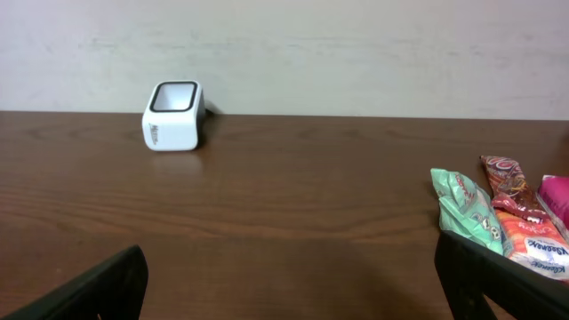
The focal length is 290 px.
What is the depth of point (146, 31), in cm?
53.3
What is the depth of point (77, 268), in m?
0.29
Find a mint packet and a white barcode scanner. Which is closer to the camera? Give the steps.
Mint packet: at (468, 219), depth: about 28.6 cm
White barcode scanner: at (174, 114), depth: about 45.4 cm
Comparison: 28.6 < 45.4
Closer to the camera: mint packet
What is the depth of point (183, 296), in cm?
26.1
